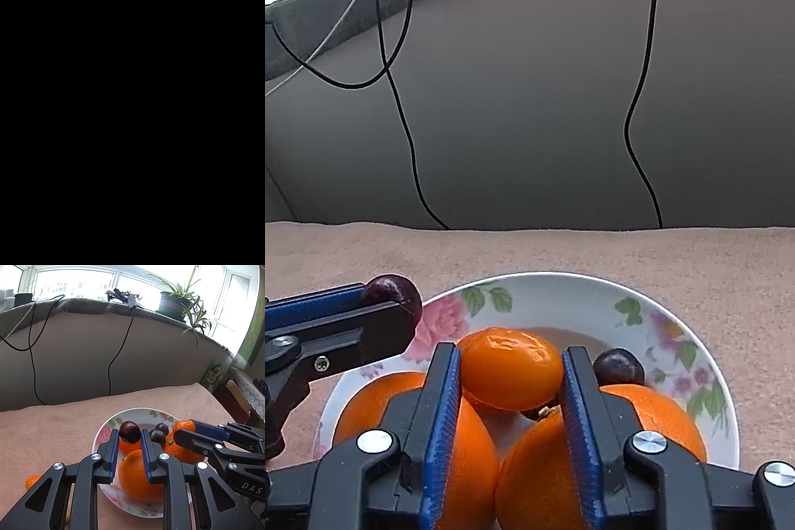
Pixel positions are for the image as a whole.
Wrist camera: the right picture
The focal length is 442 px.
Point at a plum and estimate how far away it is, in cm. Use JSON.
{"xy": [396, 296], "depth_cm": 15.4}
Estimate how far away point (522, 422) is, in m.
0.191
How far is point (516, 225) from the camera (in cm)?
48.5
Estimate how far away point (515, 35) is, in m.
0.347
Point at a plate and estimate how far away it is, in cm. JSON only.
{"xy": [711, 389], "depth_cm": 15.6}
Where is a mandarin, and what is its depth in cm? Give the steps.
Location: (511, 371)
Endpoints: (502, 411), (515, 330)
Span in pixels = sqrt((515 - 502)**2 + (411 - 330)**2) = 82 px
Actual span ~ 2.2 cm
Distance from the camera = focal length * actual span / span in pixels = 442 * 2.2 / 82 = 11.9 cm
